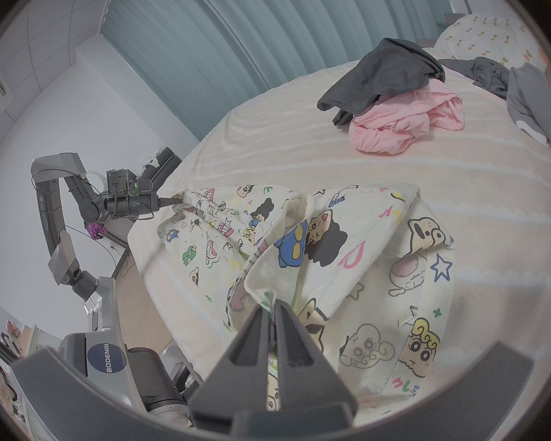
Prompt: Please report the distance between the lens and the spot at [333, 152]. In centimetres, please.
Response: 28.5 centimetres.

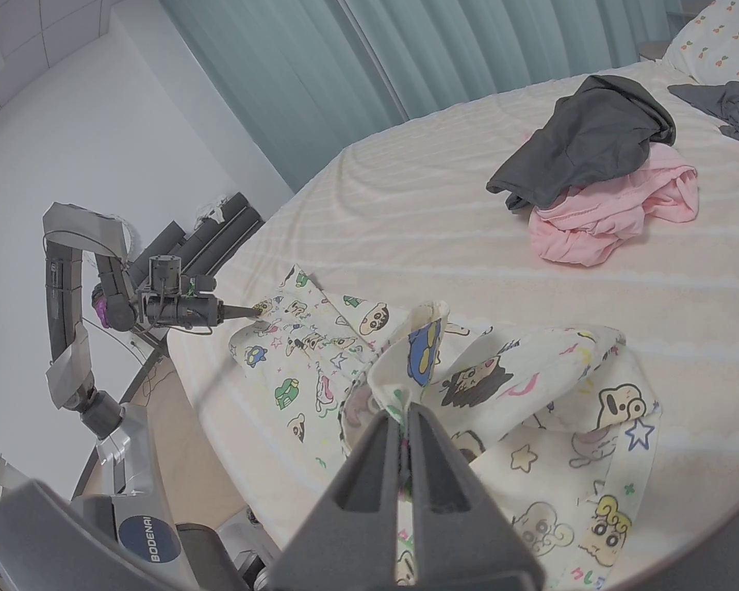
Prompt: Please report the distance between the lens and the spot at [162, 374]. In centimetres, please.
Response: 198.6 centimetres.

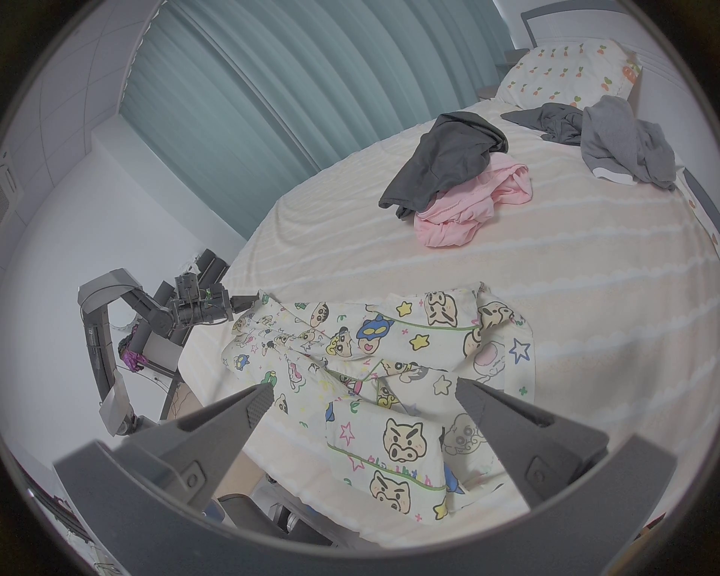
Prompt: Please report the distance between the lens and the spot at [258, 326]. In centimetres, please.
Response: 42.5 centimetres.

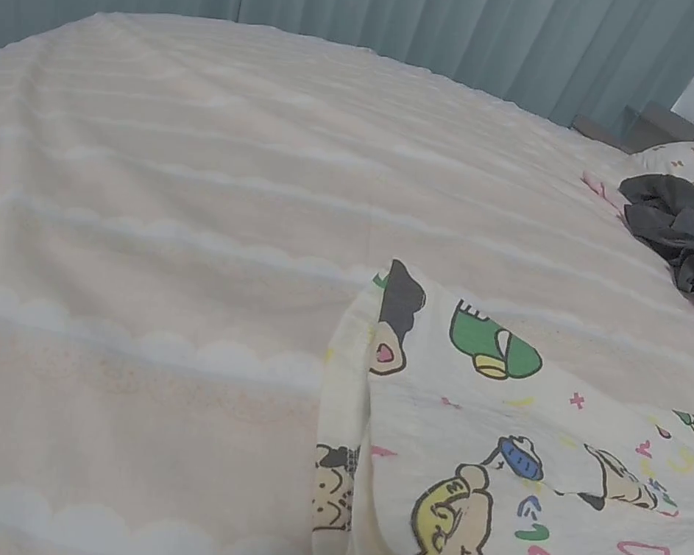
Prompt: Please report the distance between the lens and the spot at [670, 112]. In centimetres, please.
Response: 123.1 centimetres.

